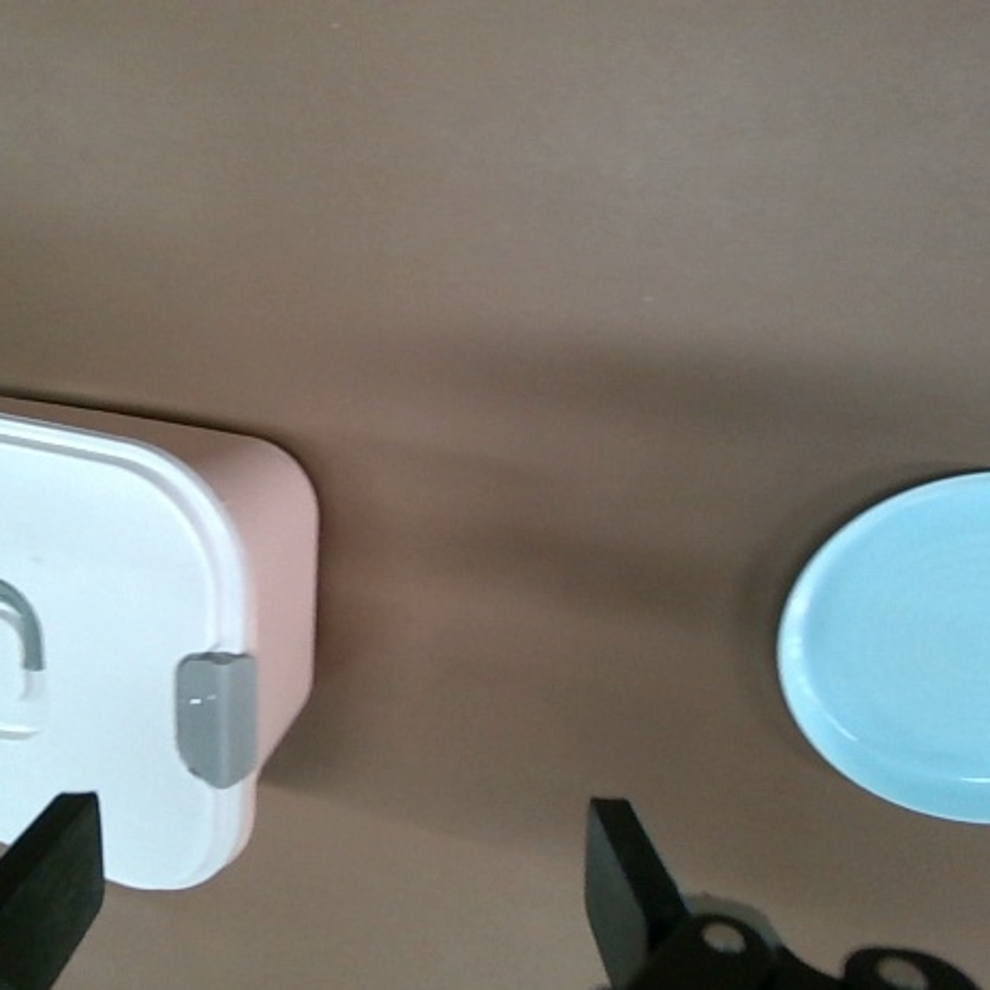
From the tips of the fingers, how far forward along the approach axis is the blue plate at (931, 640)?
around 243 mm
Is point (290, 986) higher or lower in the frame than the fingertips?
lower
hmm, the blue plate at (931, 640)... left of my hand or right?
right
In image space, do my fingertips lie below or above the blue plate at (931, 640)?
below
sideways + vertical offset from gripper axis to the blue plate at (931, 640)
right: 276 mm and down: 31 mm
